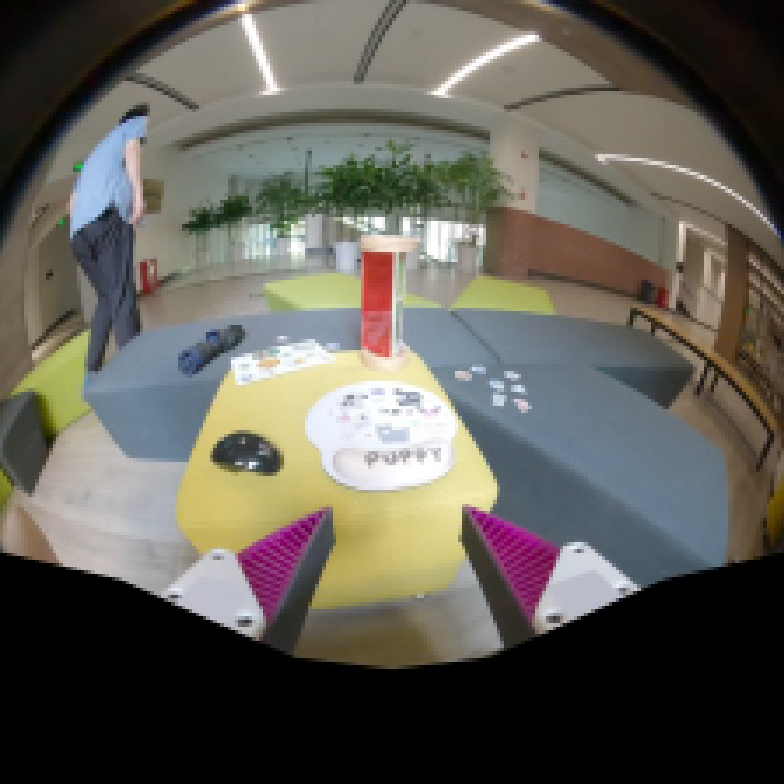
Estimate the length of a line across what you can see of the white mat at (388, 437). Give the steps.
Physical size ≈ 19.8 cm
Opposite edges: (309, 437), (453, 437)
Size in pixels = 453 - 309 = 144 px
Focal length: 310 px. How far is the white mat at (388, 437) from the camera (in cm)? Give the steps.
Distance from the camera = focal length × physical size / size in pixels = 310 × 19.8 / 144 = 42.6 cm
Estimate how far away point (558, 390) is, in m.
0.64
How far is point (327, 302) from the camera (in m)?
1.13
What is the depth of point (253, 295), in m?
3.07
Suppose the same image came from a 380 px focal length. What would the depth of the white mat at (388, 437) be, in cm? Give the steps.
Distance from the camera = focal length × physical size / size in pixels = 380 × 19.8 / 144 = 52.2 cm
